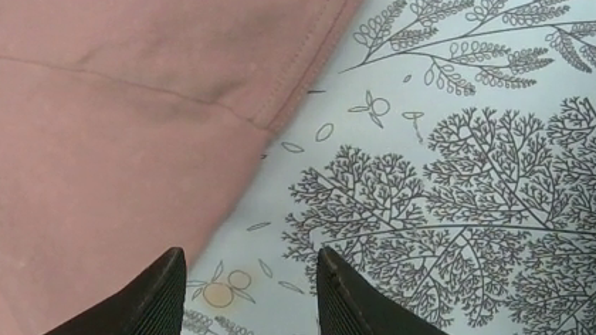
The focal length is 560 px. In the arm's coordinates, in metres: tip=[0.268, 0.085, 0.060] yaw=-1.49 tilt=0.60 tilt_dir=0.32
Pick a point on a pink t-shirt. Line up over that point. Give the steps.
Pink t-shirt: at (63, 40)
Where the gripper would land: (275, 201)
Gap right in the image ≈ -0.074 m
Gap up in the image ≈ 0.055 m
Image right, in the arm's axes = (cos(yaw), sin(yaw)) = (cos(-1.49), sin(-1.49)) = (0.081, -0.997)
Image up, in the arm's axes = (-sin(yaw), cos(yaw)) = (0.997, 0.081)
Move = gap right · image right + gap up · image up = -0.074 · (0.081, -0.997) + 0.055 · (0.997, 0.081) = (0.049, 0.078) m
Goal = tip + move = (0.268, 0.085) + (0.049, 0.078) = (0.317, 0.163) m
Distance to move = √(0.049² + 0.078²) = 0.092 m
Lined up already (within 0.02 m)? 0.092 ≥ 0.02, so no
